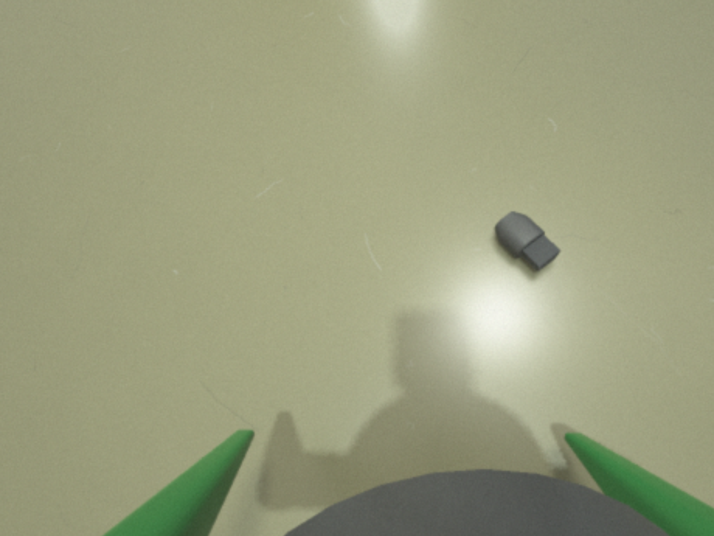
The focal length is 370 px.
Q: Is the target, the plug at <525, 240>, left or right of where the fingers are?
A: Right.
Q: TCP to pixel <244, 483>, side/vertical/depth components?
A: Left 2.7in, down 1.4in, forward 1.0in.
Q: Along the approach direction, how far must the gripper still advance to reach the plug at <525, 240>?
A: Approximately 1.7in.
Q: What side-to-side motion aligns the claw with pixel <131, 131>?
A: Left 6.8in.
Q: How far would the fingers have to move in a straight line to touch pixel <120, 146>?
A: Approximately 10.2in.
Q: how far in front of the tool tip is pixel <131, 131>, along the approach
A: Approximately 5.8in.
Q: quick one: wrist camera frame, up or down for the fingers to point at the plug at <525, 240>
A: Up.
